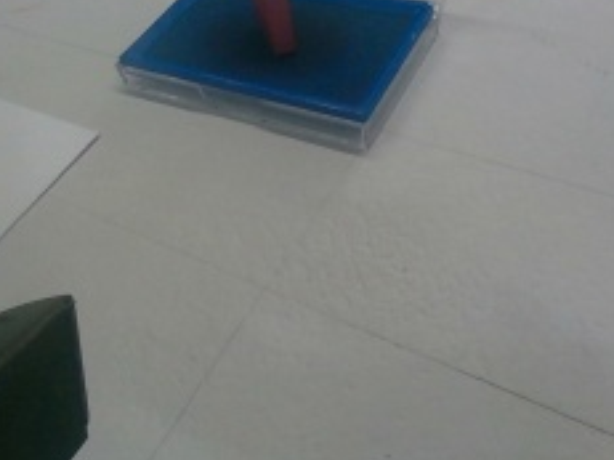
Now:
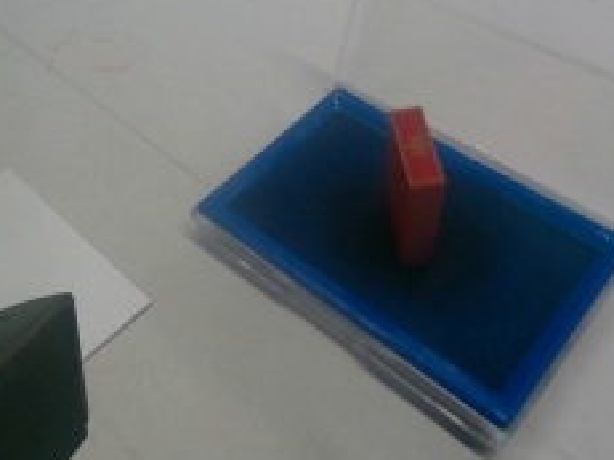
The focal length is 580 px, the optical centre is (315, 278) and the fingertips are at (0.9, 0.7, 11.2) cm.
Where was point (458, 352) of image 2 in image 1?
[325, 90]
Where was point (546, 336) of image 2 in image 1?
[384, 68]
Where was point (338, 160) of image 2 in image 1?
[219, 10]
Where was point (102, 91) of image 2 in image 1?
[24, 23]
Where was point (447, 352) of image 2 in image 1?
[318, 92]
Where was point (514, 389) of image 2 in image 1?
[367, 99]
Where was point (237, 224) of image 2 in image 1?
[154, 64]
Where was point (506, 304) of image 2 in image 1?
[353, 58]
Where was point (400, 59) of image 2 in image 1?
out of view
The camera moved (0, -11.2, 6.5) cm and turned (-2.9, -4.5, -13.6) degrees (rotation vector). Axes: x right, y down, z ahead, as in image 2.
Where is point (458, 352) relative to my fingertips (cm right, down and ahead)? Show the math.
Match in image 1: (325, 90)
Lens distortion: small
With the camera's turn undone = (325, 90) rotated by (2.9, 4.5, 13.6) degrees = (420, 69)
Parallax in y = 69 − 352 = -283 px
Pixels from centre = 69 − 278 = -209 px
Depth = (focal length × move down − pixels from centre × move ahead) / parallax = (580 × (-11.2) − (-209) × 6.5) / (-283) = (-6496 − (-1358.5)) / (-283) = -5137.5 / (-283) = 18.2 cm
Right of the camera = (x − centre x) × depth / focal length = (458 − 315) × 18.2 / 580 = 4.5 cm
Down from the camera = (y − centre y) × depth / focal length = (352 − 278) × 18.2 / 580 = 2.3 cm
Offset = (right, down, depth) − fingertips = (4.5, 2.3, 18.2) − (0.9, 0.7, 11.2) = (3.6, 1.6, 7.0) cm
Between the fingers? no
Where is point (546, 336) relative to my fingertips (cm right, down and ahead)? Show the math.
Match in image 1: (384, 68)
Lens distortion: small
With the camera's turn undone = (384, 68) rotated by (2.9, 4.5, 13.6) degrees = (485, 59)
Parallax in y = 59 − 336 = -277 px
Pixels from centre = 59 − 278 = -219 px
Depth = (focal length × move down − pixels from centre × move ahead) / parallax = (580 × (-11.2) − (-219) × 6.5) / (-277) = (-6496 − (-1423.5)) / (-277) = -5072.5 / (-277) = 18.3 cm
Right of the camera = (x − centre x) × depth / focal length = (546 − 315) × 18.3 / 580 = 7.3 cm
Down from the camera = (y − centre y) × depth / focal length = (336 − 278) × 18.3 / 580 = 1.8 cm
Offset = (right, down, depth) − fingertips = (7.3, 1.8, 18.3) − (0.9, 0.7, 11.2) = (6.4, 1.1, 7.1) cm
Between the fingers? no
